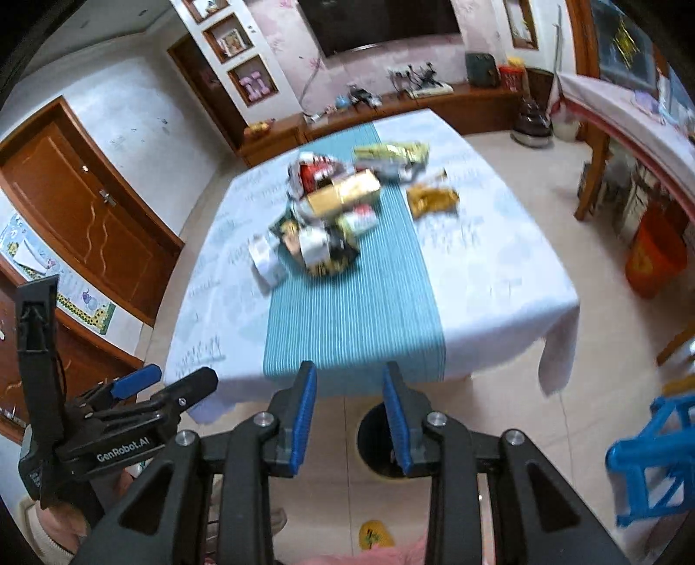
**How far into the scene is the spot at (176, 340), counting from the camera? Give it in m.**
Approximately 0.422 meters

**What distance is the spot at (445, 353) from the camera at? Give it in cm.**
Approximately 28.2 centimeters

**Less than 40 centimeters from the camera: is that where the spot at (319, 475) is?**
Nope

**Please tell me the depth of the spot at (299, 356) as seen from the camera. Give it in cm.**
Approximately 31.8 centimeters

